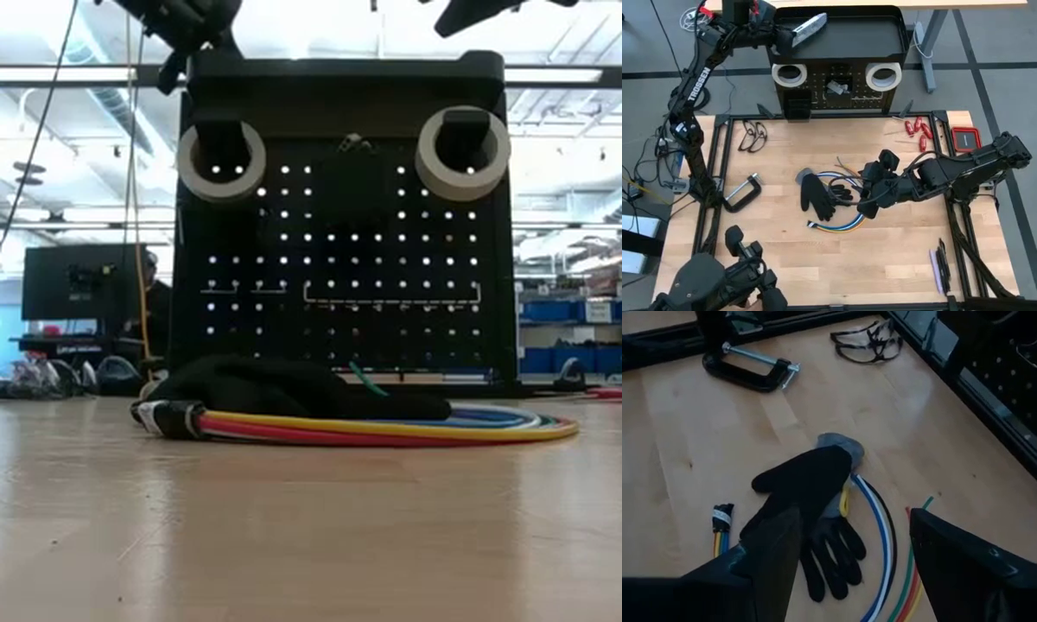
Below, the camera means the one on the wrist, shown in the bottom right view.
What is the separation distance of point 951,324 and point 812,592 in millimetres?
365

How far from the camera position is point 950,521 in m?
0.399

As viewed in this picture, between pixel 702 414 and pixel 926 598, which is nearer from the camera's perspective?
pixel 926 598

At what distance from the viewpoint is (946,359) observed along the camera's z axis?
1.802 feet

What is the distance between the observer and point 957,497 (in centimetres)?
42.0

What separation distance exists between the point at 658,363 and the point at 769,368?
0.666 feet

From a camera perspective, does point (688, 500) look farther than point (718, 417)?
No

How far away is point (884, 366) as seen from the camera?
0.559m

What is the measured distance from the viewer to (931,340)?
0.572 metres

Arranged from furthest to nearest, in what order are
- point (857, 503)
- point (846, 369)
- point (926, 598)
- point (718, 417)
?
point (846, 369), point (718, 417), point (857, 503), point (926, 598)

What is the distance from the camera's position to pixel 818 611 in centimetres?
32.5

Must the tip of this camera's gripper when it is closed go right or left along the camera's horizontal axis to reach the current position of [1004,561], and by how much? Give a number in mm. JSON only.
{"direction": "right", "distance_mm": 30}

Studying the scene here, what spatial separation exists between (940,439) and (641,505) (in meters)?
0.461

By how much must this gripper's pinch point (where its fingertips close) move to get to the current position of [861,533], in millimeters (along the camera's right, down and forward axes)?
(32, 71, 269)

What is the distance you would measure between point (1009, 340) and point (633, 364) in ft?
2.048

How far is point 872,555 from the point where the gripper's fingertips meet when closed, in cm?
27.6

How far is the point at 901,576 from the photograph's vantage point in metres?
0.353

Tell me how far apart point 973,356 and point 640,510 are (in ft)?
1.897

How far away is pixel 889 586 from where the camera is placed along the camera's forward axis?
345 millimetres

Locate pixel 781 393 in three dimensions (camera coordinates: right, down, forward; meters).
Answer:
(-0.085, -0.129, 0.498)

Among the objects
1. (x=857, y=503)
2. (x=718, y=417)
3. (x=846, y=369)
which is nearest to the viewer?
(x=857, y=503)

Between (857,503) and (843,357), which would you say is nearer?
(857,503)

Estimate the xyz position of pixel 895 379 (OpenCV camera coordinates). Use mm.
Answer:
(127, -169, 544)

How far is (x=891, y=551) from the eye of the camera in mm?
369

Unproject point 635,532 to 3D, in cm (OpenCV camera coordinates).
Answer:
(-24.6, 8.4, 35.2)

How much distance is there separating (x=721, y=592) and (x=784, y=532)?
1.44 inches

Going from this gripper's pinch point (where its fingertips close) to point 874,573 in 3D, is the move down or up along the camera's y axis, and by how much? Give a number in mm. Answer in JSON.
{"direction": "down", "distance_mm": 116}
